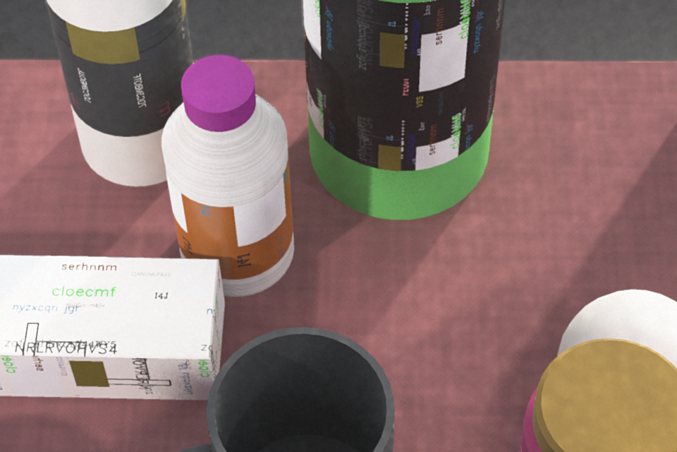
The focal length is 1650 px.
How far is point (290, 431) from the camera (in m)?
0.713
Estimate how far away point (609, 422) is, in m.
0.581
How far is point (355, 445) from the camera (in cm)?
70.9
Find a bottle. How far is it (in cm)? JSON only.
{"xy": [230, 176], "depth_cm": 68.6}
